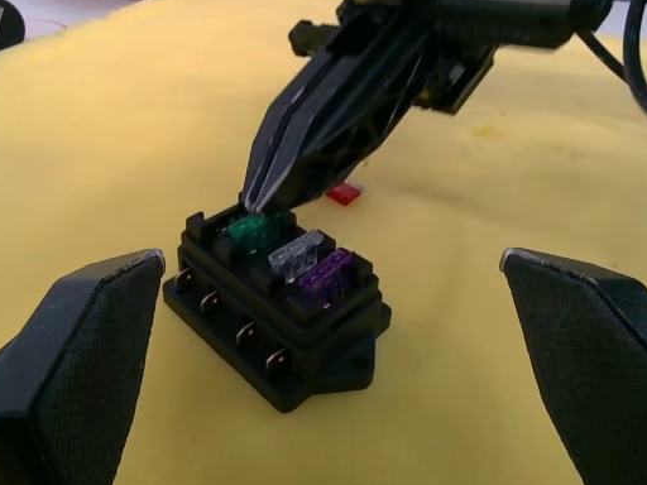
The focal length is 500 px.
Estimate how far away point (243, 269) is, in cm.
15.5
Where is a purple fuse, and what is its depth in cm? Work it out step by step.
Location: (327, 281)
Edge pixels: (309, 296), (352, 261)
Apparent size = √((352 − 309)² + (296 − 261)²) = 55 px
Physical size ≈ 1.7 cm
Depth = focal length × physical size / apparent size = 500 × 1.7 / 55 = 15.5 cm
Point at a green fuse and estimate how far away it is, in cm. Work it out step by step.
Location: (254, 233)
Edge pixels: (234, 242), (281, 218)
Apparent size = √((281 − 234)² + (242 − 218)²) = 53 px
Physical size ≈ 1.7 cm
Depth = focal length × physical size / apparent size = 500 × 1.7 / 53 = 16.0 cm
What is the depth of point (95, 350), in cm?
6.9
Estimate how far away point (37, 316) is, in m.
0.07
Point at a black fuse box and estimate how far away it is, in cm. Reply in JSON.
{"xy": [293, 346], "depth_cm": 14.3}
